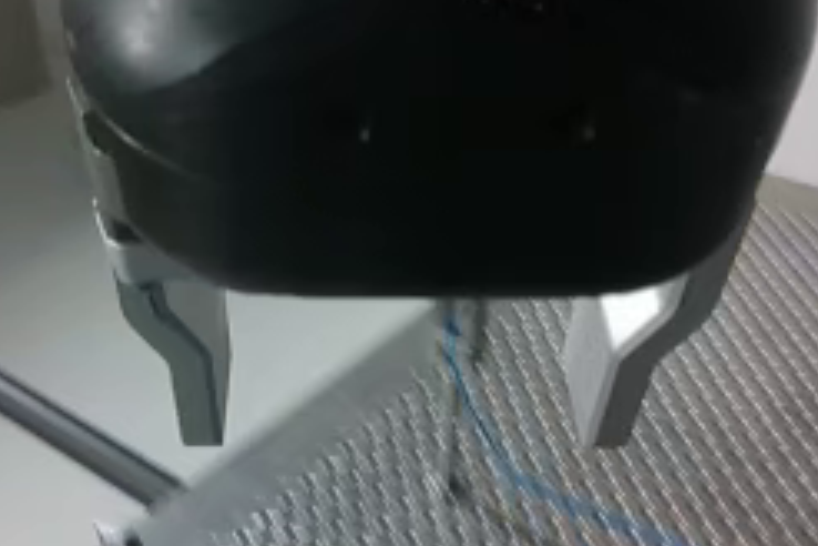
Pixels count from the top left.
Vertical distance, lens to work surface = 45.2 cm.
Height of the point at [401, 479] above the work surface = 0.0 cm.
